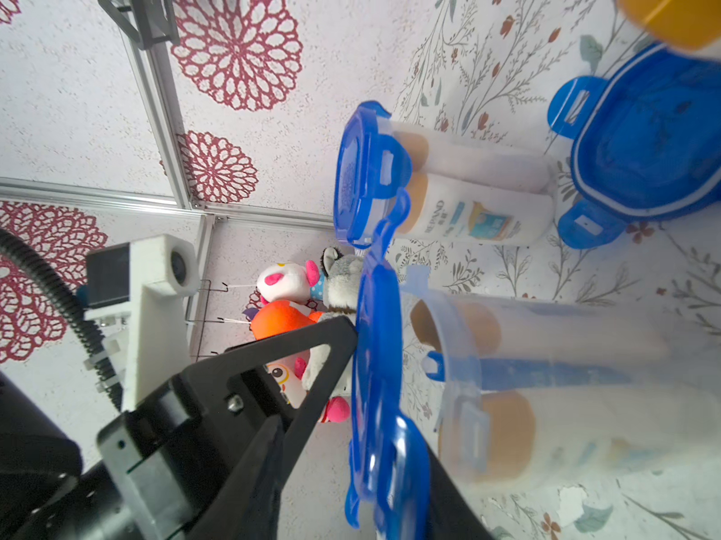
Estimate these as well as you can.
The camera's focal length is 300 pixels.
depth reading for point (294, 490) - 58 centimetres.
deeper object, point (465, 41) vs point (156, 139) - Point (156, 139).
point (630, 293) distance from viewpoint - 18 centimetres.
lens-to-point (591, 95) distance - 20 centimetres.
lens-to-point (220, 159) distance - 65 centimetres.
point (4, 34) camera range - 41 centimetres.
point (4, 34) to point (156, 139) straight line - 22 centimetres.
